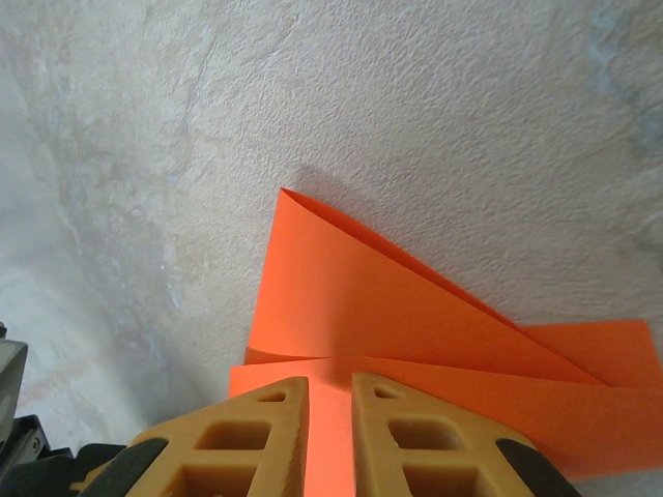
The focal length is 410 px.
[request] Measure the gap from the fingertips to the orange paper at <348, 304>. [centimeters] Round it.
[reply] 2
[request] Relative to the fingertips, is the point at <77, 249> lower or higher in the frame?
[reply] higher
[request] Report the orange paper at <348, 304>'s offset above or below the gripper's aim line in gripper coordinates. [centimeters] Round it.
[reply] up 2
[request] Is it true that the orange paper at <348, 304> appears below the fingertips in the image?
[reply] no
